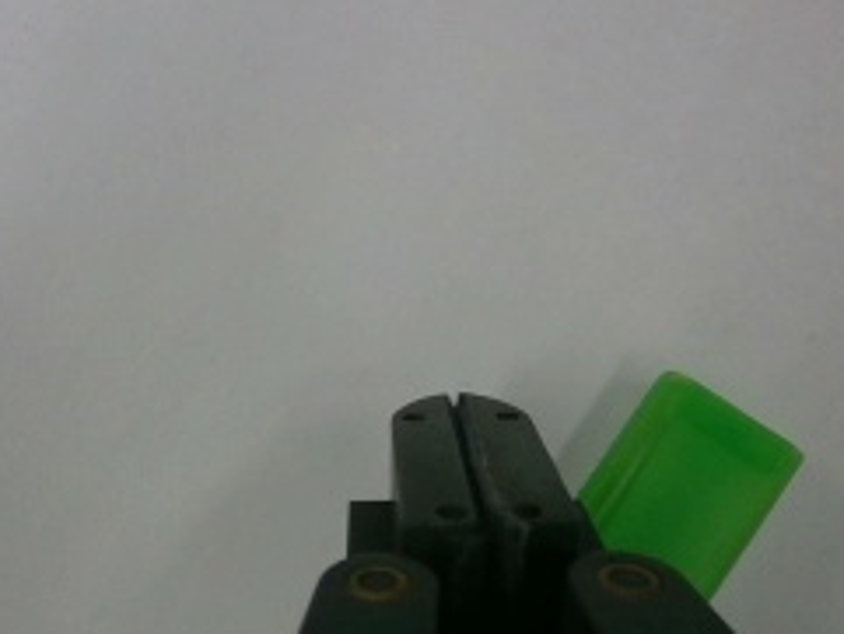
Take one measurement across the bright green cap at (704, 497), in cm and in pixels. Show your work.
True span ~ 2.4 cm
Edges: (619, 440), (756, 532)
Apparent span = sqrt((756 - 619)**2 + (532 - 440)**2) = 165 px
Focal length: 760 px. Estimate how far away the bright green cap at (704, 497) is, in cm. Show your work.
Depth = focal length * true span / apparent span = 760 * 2.4 / 165 = 11.1 cm
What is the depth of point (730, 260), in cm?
12.8
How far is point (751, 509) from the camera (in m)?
0.111
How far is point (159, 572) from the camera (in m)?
0.132
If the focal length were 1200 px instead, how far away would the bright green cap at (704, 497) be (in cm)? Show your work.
Depth = focal length * true span / apparent span = 1200 * 2.4 / 165 = 17.5 cm
